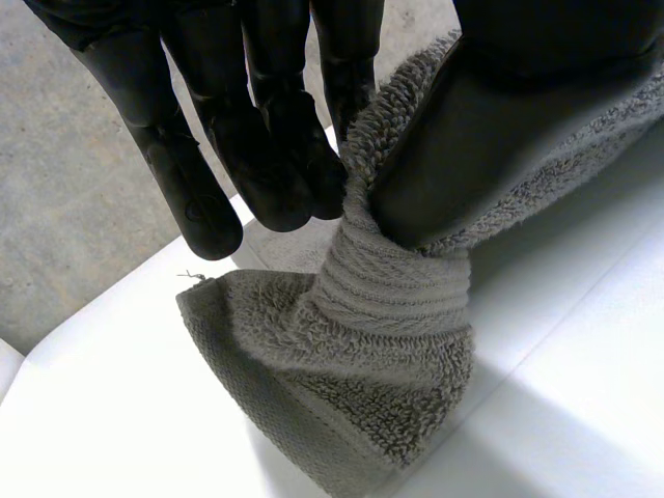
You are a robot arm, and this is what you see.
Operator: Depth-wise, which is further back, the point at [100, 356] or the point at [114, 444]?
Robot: The point at [100, 356].
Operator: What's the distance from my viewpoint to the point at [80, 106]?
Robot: Approx. 521 millimeters.
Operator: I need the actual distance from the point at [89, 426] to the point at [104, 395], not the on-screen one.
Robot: Approx. 33 millimeters.
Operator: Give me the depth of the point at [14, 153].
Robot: Approx. 503 millimeters.
